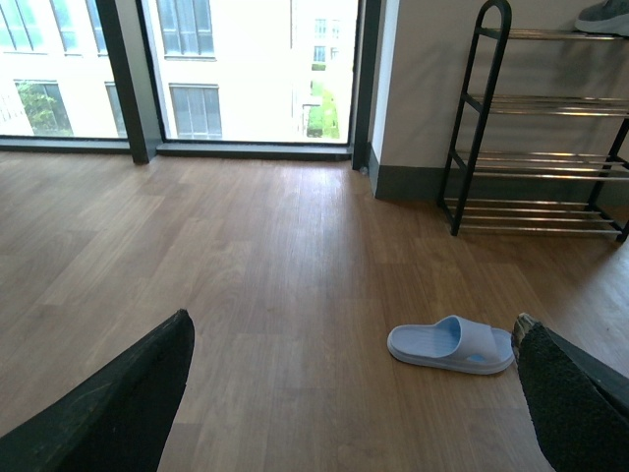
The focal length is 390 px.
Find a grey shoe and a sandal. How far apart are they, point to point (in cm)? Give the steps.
Grey shoe: at (604, 16), depth ≈ 94.2 cm
Sandal: at (451, 344), depth ≈ 74.2 cm
Difference across the image ≈ 86.1 cm
Depth difference = 94.2 - 74.2 = 20.0 cm
Distance = √(difference across the image² + depth difference²) = √(86.1² + 20.0²) = 88.4 cm
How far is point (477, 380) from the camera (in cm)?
69.8
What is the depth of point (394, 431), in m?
0.614
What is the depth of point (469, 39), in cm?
106.1
